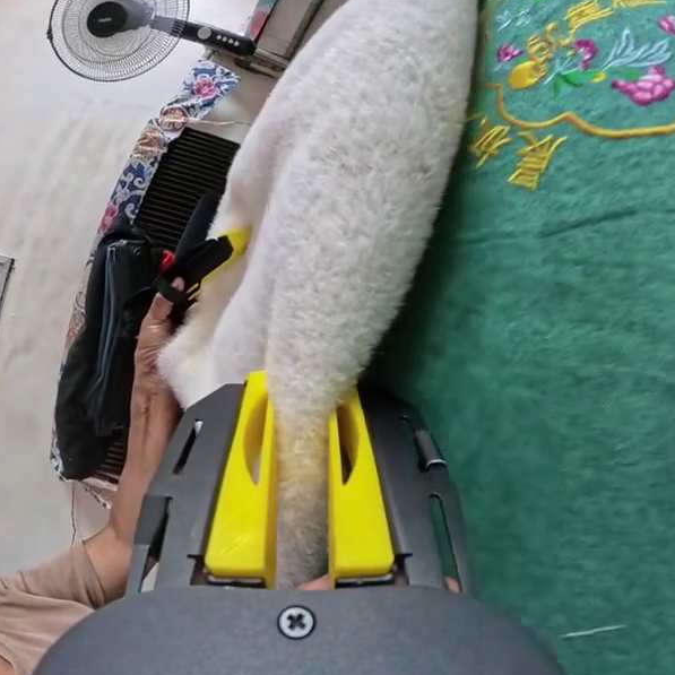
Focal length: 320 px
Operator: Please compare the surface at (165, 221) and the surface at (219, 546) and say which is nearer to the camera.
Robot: the surface at (219, 546)
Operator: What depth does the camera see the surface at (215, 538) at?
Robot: approx. 5.7 centimeters
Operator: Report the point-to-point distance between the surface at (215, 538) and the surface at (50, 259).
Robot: approx. 151.8 centimeters
